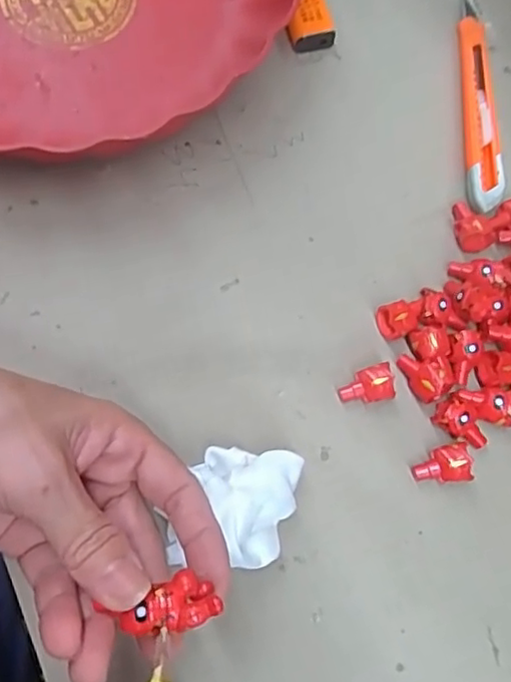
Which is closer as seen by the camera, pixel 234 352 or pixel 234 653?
pixel 234 653

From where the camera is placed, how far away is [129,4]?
1.120 feet

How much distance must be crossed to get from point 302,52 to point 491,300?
17.1cm

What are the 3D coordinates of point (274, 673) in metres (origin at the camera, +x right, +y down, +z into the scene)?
(0.008, 0.135, 0.260)

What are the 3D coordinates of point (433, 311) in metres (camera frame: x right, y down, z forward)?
(0.084, -0.014, 0.299)

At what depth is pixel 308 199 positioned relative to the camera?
321mm

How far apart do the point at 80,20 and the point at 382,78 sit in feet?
0.546

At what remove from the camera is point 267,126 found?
1.085ft

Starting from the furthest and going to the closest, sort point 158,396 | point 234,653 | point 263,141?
point 263,141 → point 158,396 → point 234,653

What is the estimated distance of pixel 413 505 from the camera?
0.926 ft

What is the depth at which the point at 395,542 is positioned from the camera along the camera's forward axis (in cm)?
27.8

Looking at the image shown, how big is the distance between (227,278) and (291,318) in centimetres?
3.6

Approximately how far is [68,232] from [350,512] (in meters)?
0.187

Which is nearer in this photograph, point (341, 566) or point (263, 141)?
point (341, 566)

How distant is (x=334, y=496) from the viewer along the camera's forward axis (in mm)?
282

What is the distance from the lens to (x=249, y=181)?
12.72 inches

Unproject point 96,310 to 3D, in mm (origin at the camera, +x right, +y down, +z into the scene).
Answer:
(-75, -15, 297)

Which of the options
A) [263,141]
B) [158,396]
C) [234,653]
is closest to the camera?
[234,653]

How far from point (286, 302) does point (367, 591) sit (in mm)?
134

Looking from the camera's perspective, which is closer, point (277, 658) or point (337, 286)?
point (277, 658)

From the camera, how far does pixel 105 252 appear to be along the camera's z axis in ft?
1.005

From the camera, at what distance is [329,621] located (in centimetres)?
26.7
